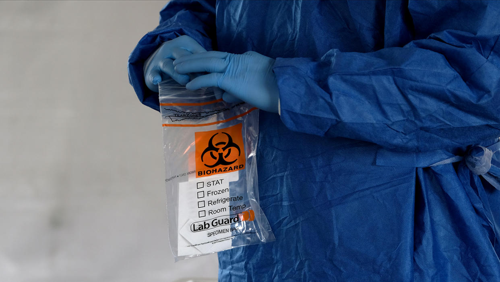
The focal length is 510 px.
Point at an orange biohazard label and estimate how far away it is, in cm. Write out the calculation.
Position in the image: (219, 151)
Edges: (196, 165), (242, 137)
Span in the image = sqrt((242 - 196)^2 + (165 - 137)^2) = 54 px
Actual span ≈ 8.3 cm
Depth = focal length * actual span / span in the image = 510 * 8.3 / 54 = 78.4 cm
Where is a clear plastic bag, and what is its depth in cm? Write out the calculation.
Position in the image: (210, 172)
Edges: (198, 90), (222, 249)
Span in the image = sqrt((222 - 198)^2 + (249 - 90)^2) = 161 px
Actual span ≈ 24.6 cm
Depth = focal length * actual span / span in the image = 510 * 24.6 / 161 = 77.9 cm
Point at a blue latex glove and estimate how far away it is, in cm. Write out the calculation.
Position in the image: (234, 76)
Edges: (173, 61), (277, 89)
Span in the image = sqrt((277 - 173)^2 + (89 - 61)^2) = 108 px
Actual span ≈ 15.3 cm
Depth = focal length * actual span / span in the image = 510 * 15.3 / 108 = 72.2 cm
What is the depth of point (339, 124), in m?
0.652
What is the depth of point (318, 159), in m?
0.772
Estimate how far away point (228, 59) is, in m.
0.740
